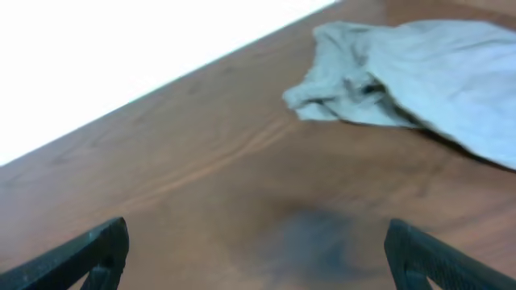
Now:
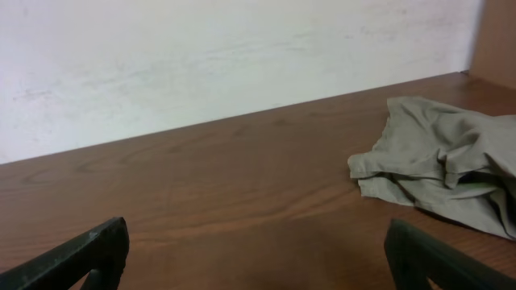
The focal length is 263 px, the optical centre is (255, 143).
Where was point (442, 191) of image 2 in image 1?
[351, 103]
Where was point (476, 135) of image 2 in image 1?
[368, 52]
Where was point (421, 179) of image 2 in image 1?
[337, 97]
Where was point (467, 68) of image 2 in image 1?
out of view
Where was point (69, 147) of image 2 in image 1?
[36, 144]
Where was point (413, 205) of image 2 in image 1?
[337, 118]
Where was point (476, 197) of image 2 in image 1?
[374, 103]
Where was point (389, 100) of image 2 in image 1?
[314, 29]
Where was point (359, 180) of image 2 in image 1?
[296, 109]
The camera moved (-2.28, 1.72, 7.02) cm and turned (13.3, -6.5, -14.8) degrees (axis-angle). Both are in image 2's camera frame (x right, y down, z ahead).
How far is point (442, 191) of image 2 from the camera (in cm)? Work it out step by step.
In image 1: (351, 103)
Lens distortion: small
Without the rotation = (351, 103) rotated by (-13.3, 6.5, 14.8) degrees = (386, 195)
Parallax in x = 386 − 442 = -56 px
Pixels from centre = 386 − 255 = 131 px
Depth = (focal length × move right − pixels from centre × move ahead) ÷ parallax = (263 × (-2.28) − 131 × 7.02) ÷ (-56) = (-599.64 − 919.62) ÷ (-56) = -1519.26 ÷ (-56) = 27.1 cm
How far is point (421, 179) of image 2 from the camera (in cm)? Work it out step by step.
In image 1: (337, 97)
Lens distortion: small
Without the rotation = (337, 97) rotated by (-13.3, 6.5, 14.8) degrees = (372, 185)
Parallax in x = 372 − 421 = -49 px
Pixels from centre = 372 − 255 = 117 px
Depth = (focal length × move right − pixels from centre × move ahead) ÷ parallax = (263 × (-2.28) − 117 × 7.02) ÷ (-49) = (-599.64 − 821.34) ÷ (-49) = -1420.98 ÷ (-49) = 29.0 cm
